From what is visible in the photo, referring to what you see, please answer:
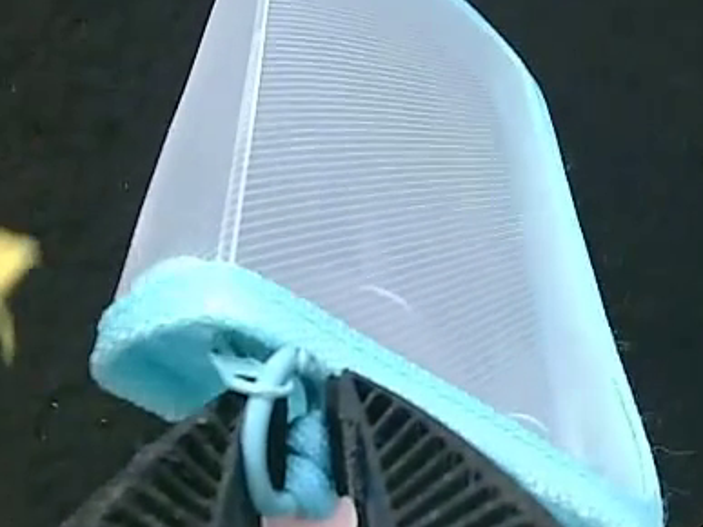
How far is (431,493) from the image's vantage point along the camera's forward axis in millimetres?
102

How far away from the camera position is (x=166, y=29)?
1.010 ft

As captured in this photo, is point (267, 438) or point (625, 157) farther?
point (625, 157)

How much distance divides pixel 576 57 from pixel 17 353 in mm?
247

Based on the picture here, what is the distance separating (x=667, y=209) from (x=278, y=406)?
24.8 cm

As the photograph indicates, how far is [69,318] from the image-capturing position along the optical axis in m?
0.26

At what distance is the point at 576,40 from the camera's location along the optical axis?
35.3 cm

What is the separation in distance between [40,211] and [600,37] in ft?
0.78

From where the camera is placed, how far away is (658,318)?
0.30 meters

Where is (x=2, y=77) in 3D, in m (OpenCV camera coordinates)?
(-0.119, -0.063, 0.286)

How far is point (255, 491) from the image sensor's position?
110 mm

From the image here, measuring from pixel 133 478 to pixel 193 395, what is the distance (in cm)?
4.3

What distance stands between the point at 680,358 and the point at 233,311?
21.8cm

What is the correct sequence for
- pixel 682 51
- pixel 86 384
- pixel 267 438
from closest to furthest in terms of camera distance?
pixel 267 438
pixel 86 384
pixel 682 51

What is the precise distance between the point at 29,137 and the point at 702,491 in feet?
0.85

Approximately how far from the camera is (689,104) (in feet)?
1.15

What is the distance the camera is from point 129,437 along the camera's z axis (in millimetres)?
249

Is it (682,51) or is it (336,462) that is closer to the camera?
(336,462)

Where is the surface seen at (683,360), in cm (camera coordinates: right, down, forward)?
(12.2, 3.6, 29.9)

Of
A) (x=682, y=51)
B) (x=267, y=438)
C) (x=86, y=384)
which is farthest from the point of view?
(x=682, y=51)

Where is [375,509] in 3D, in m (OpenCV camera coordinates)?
(0.003, 0.031, 0.101)

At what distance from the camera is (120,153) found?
0.28m
